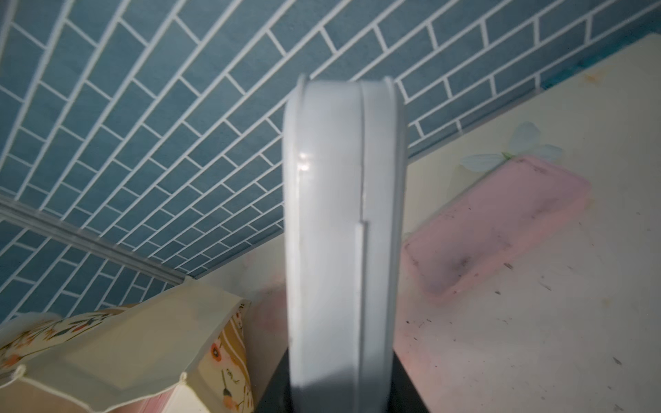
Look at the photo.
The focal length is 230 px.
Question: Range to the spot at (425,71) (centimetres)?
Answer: about 36.3 centimetres

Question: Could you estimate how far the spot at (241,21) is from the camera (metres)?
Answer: about 0.323 metres

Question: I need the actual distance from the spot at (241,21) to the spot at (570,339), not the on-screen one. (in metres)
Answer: about 0.508 metres

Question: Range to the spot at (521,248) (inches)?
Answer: about 10.6 inches

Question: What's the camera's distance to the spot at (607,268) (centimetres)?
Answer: about 22.0 centimetres

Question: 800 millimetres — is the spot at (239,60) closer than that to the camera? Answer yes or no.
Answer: yes

